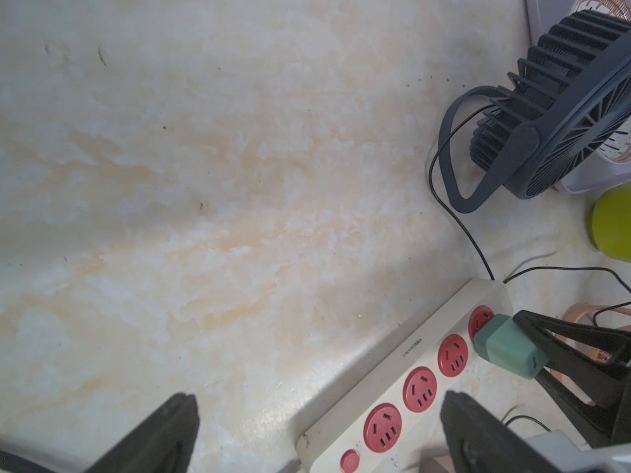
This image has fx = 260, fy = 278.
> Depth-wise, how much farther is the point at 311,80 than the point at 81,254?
2.6 inches
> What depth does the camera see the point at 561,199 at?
14.0 inches
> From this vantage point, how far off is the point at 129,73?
7.1 inches
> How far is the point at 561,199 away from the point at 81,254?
20.0 inches
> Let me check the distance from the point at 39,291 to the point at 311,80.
9.3 inches
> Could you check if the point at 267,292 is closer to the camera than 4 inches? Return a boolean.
False
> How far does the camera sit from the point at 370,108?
9.9 inches
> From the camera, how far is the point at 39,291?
6.1 inches
